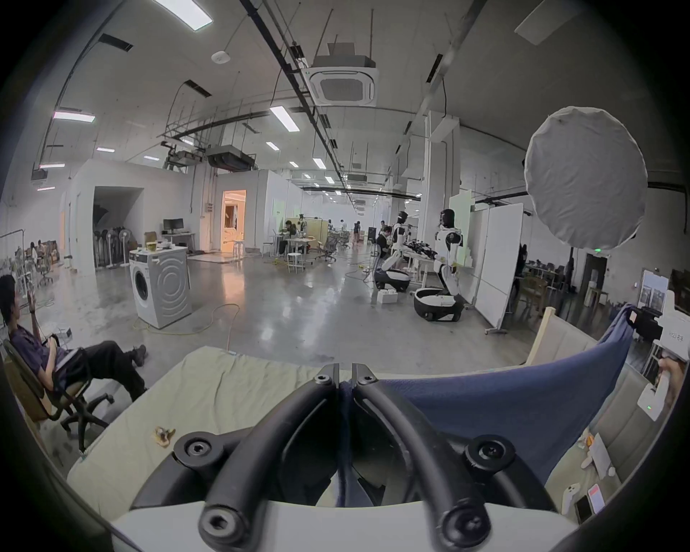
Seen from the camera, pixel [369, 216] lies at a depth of six hundred seventy-five centimetres.
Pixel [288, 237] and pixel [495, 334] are five hundred fifty-four centimetres apart.
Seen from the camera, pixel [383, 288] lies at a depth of three hundred eighty-three centimetres.
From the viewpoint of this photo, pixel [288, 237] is five hundred eighty-six centimetres away.
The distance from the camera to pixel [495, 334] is two hundred twenty-three centimetres.
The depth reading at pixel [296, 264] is five hundred one centimetres.
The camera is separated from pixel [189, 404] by fifty-three centimetres.
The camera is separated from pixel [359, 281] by four hundred forty-five centimetres.
